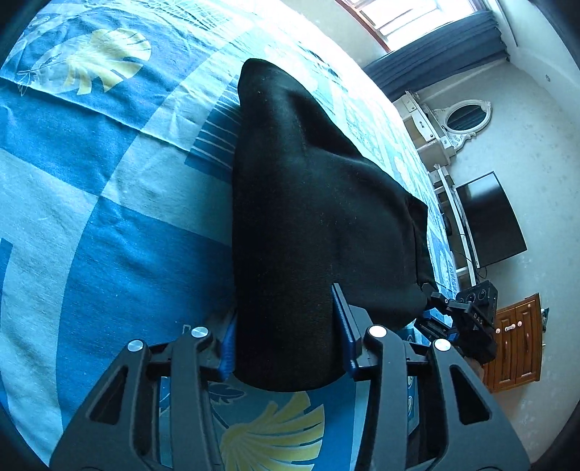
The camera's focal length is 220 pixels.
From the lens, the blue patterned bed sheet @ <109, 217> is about 0.092 m away.
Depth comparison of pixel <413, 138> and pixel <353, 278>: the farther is pixel <413, 138>.
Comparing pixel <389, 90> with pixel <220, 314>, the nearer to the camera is pixel <220, 314>.
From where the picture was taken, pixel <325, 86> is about 0.411 m away.
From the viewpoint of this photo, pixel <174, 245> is 0.116 m away.
